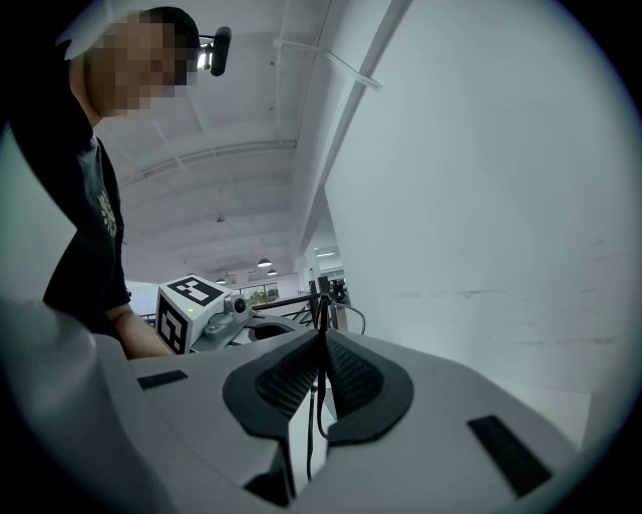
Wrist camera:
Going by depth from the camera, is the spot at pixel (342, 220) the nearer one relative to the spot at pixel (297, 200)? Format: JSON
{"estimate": true}
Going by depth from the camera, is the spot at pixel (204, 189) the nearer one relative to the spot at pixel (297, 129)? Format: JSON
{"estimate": false}
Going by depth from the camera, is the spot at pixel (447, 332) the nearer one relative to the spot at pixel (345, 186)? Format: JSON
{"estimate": true}
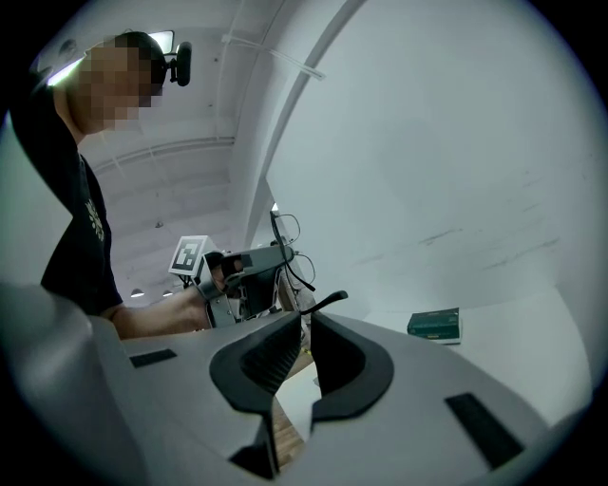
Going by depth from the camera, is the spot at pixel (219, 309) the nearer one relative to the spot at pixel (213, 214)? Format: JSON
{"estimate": true}
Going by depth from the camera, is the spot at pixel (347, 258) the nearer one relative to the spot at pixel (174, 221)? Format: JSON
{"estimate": true}
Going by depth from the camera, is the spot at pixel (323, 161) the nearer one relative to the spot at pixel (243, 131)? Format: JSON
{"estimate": true}
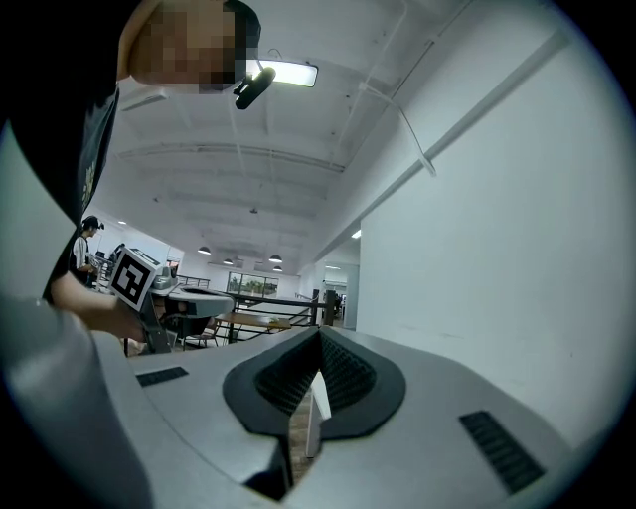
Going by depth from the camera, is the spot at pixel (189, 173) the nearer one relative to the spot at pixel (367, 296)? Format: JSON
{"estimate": false}
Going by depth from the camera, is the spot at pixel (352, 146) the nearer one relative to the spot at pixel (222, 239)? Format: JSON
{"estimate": true}
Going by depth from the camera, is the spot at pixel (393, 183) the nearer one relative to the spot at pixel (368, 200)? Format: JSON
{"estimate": true}
